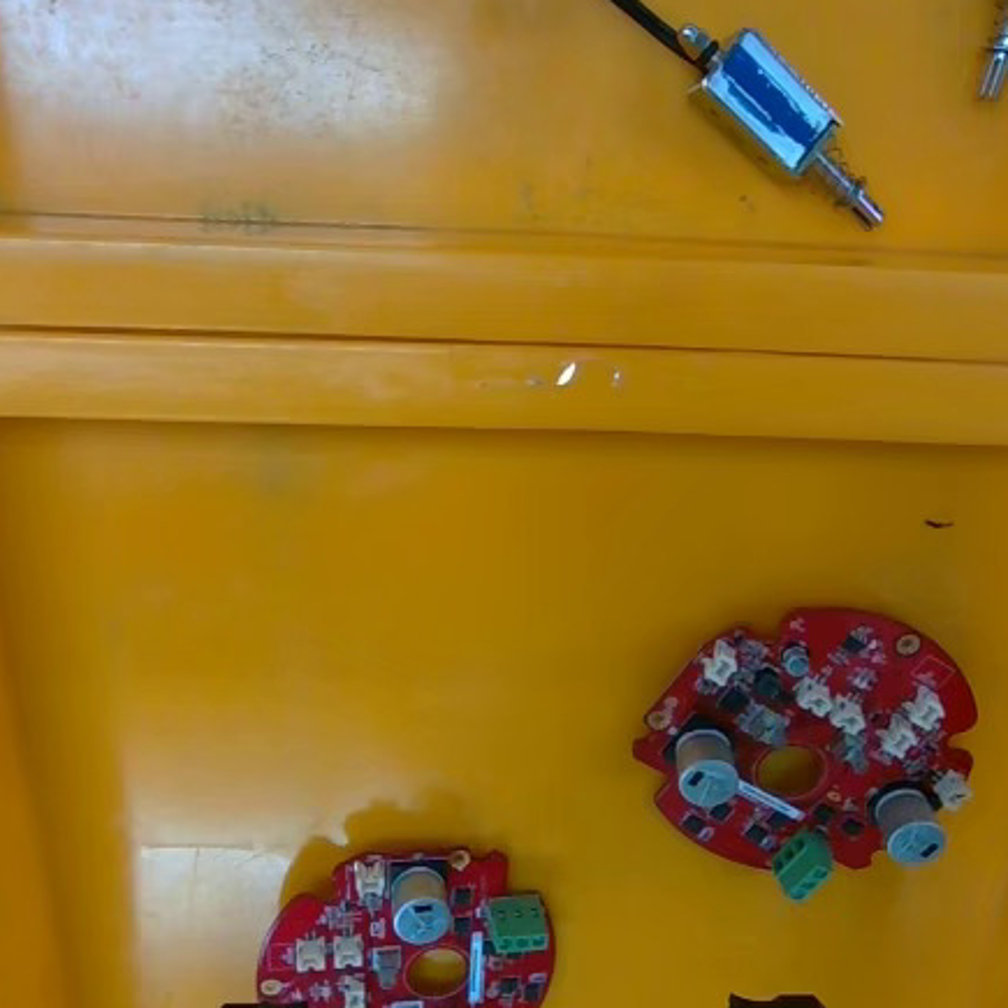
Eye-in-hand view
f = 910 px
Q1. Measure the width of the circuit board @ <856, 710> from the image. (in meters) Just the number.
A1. 0.087

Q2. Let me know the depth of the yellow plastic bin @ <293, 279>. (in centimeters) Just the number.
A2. 15.7

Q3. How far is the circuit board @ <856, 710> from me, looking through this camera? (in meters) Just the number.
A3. 0.246

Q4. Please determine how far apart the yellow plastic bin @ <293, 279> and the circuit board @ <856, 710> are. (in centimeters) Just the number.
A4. 17.9

